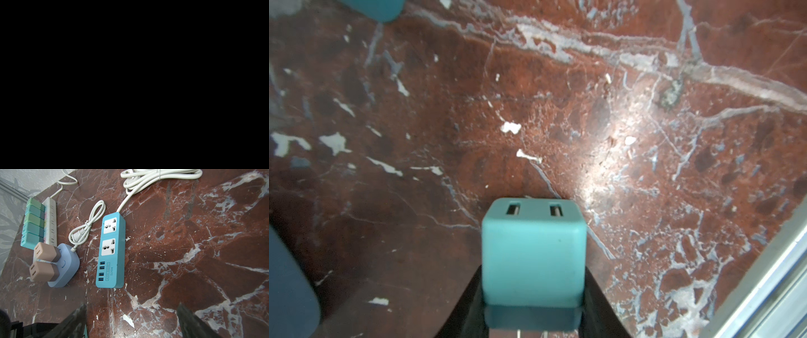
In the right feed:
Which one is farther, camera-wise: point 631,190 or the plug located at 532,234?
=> Point 631,190
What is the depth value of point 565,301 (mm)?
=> 73 mm
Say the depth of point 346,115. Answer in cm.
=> 8 cm
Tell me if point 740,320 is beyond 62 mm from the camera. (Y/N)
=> Y
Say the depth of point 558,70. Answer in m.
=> 0.08 m
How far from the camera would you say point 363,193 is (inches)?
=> 4 in
